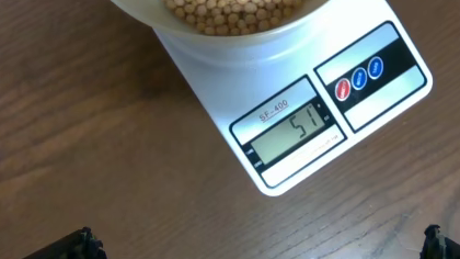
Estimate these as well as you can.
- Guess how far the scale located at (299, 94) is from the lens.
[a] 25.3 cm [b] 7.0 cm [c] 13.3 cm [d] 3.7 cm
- a
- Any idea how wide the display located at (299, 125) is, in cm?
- 1.9 cm.
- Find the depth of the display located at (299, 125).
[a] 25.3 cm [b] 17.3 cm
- a
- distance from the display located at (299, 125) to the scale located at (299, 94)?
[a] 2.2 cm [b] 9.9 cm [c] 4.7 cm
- a
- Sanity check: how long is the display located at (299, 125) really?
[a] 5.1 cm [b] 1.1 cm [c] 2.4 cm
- a
